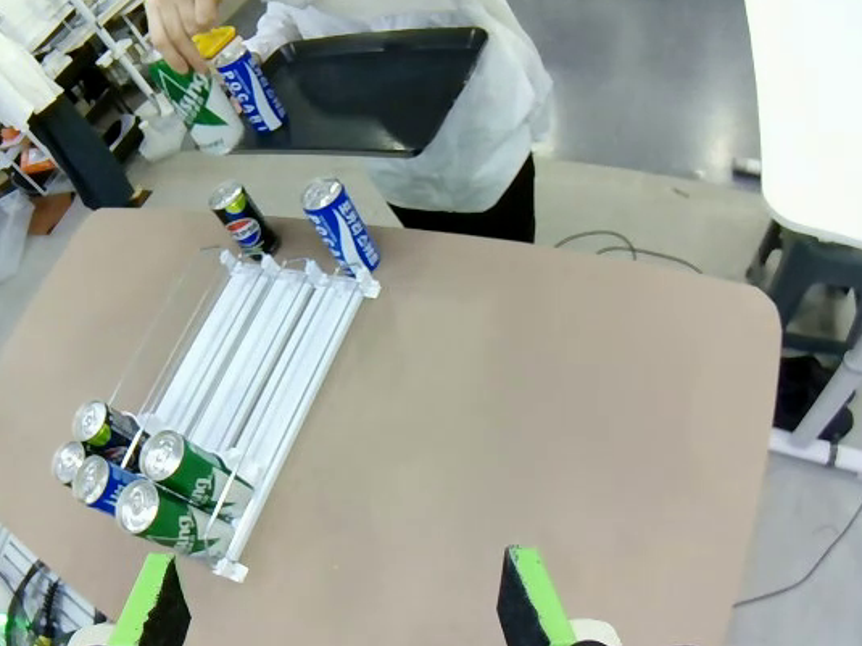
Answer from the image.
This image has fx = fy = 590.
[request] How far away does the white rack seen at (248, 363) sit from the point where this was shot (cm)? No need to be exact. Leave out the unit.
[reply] 72
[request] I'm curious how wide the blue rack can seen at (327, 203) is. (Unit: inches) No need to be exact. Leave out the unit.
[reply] 2
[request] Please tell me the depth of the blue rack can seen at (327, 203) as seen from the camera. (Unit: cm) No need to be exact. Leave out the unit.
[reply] 62
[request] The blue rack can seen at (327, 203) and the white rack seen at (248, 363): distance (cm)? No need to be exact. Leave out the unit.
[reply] 22
